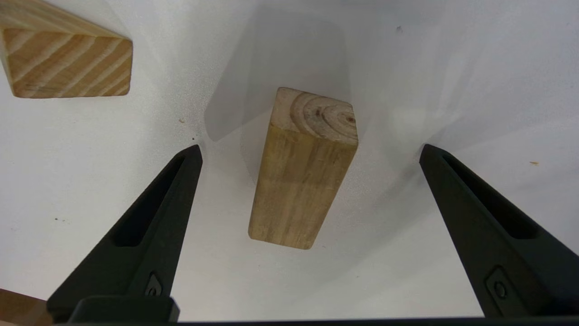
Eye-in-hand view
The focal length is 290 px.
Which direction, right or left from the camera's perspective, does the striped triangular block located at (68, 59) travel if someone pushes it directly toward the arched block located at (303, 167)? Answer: right
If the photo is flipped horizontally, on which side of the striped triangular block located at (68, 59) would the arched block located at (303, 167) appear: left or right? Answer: left
